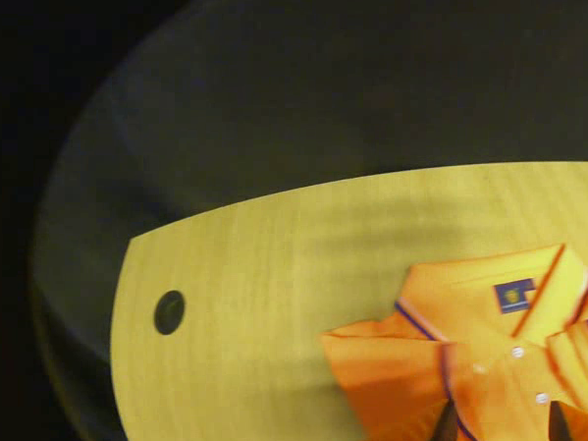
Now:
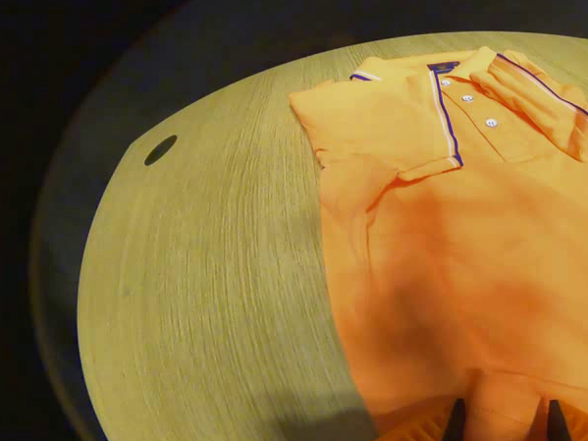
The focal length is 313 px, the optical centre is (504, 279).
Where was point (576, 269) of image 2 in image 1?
out of view
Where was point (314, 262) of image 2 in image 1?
out of view
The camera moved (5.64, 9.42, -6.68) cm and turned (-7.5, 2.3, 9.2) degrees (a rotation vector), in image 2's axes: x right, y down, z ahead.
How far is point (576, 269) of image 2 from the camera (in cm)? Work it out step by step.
Same point in image 1: out of view, so can't triangulate
Estimated depth ≈ 18.4 cm
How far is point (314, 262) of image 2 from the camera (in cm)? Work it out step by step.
Same point in image 1: out of view, so can't triangulate
Estimated depth ≈ 15.6 cm
